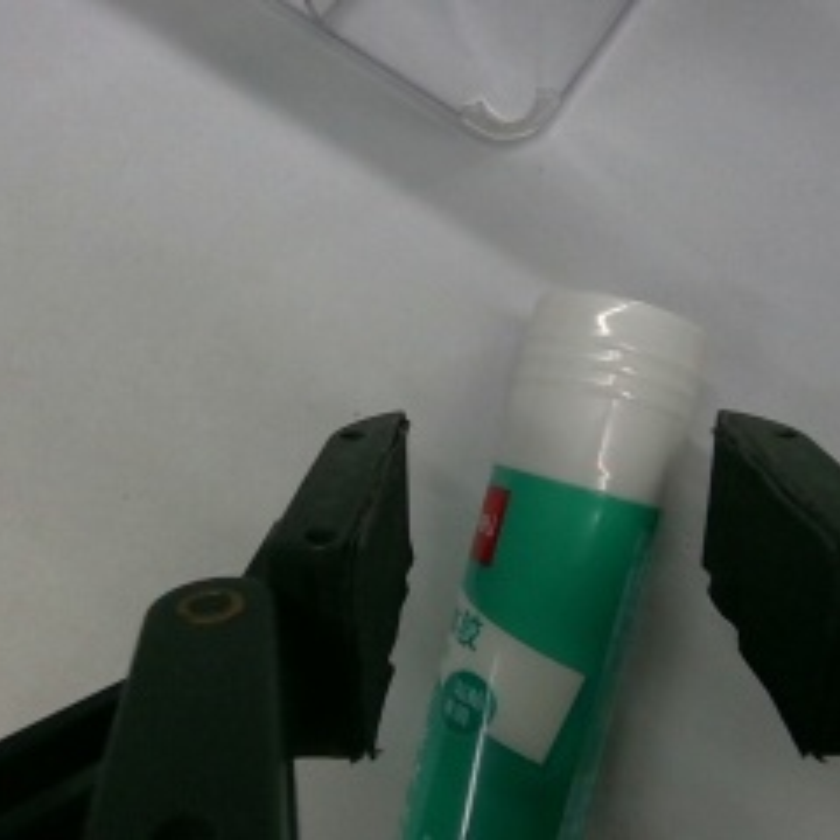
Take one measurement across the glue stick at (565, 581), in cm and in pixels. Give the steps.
Physical size ≈ 2.3 cm
Edges: (469, 556), (635, 600)
Size in the image = √((635 − 469)² + (600 − 556)²) = 172 px
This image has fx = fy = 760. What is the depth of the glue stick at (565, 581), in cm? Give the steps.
Distance = focal length × physical size ÷ size in the image = 760 × 2.3 ÷ 172 = 10.2 cm
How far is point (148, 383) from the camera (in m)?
0.13
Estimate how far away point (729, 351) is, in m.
0.12
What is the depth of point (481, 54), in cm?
13.1
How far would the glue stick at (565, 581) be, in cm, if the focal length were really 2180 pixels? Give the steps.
Distance = focal length × physical size ÷ size in the image = 2180 × 2.3 ÷ 172 = 29.2 cm
